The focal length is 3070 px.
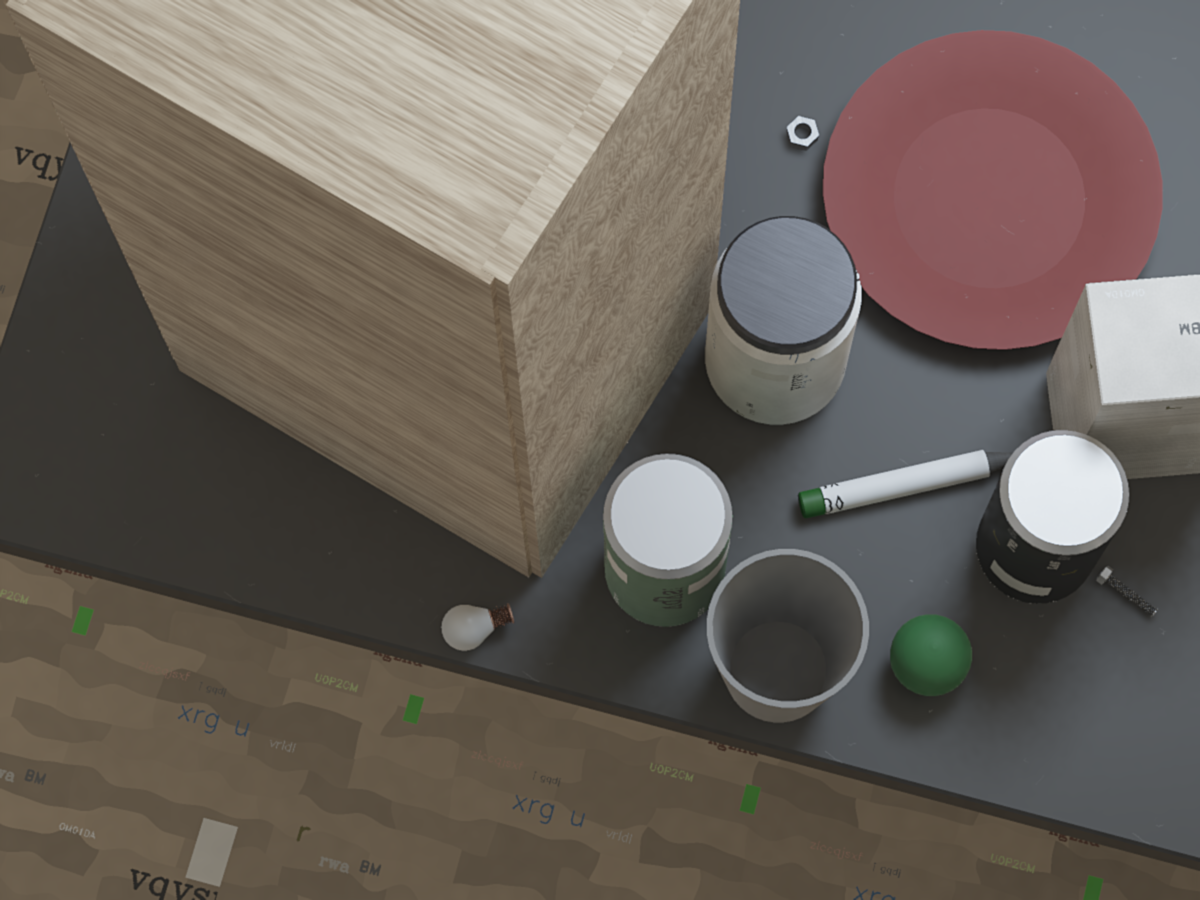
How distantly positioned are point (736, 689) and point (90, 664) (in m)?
0.912

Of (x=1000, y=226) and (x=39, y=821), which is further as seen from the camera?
(x=39, y=821)

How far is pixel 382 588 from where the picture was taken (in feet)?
5.536

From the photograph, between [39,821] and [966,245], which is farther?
[39,821]

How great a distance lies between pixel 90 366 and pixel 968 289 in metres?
0.495

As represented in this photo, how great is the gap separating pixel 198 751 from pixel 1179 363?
1020 millimetres

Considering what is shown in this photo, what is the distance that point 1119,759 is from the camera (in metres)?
1.658

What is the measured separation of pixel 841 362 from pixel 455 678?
0.774 metres

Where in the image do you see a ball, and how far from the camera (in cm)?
[930, 655], 163.1 cm

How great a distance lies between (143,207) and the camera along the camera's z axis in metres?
1.420

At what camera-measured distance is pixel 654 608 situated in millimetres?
1635

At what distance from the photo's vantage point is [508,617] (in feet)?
5.463

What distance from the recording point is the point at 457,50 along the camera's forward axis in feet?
4.045

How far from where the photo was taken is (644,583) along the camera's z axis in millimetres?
1586

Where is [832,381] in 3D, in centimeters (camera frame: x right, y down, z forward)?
(12.6, -3.7, 166.7)

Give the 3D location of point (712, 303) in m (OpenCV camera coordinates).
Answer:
(0.059, -0.077, 1.606)

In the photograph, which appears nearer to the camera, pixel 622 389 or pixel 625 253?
pixel 625 253

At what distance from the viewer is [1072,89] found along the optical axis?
174.8cm

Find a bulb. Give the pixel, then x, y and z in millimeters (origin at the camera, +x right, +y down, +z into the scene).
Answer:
[472,625], at (-69, 95, 1657)
